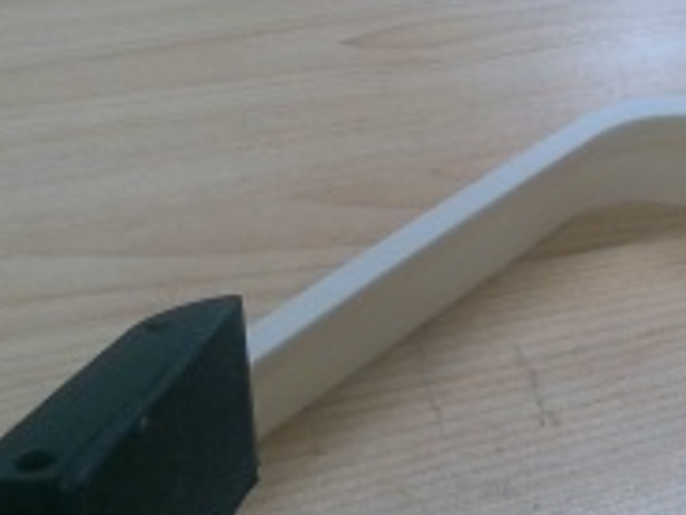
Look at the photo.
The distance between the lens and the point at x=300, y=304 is 0.138m.
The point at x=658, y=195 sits 0.190m from the camera.
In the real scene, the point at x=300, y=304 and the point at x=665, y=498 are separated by 0.078m, point to point.
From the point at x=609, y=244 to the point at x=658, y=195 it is 0.020m.
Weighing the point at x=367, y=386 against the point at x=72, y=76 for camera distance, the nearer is the point at x=367, y=386.
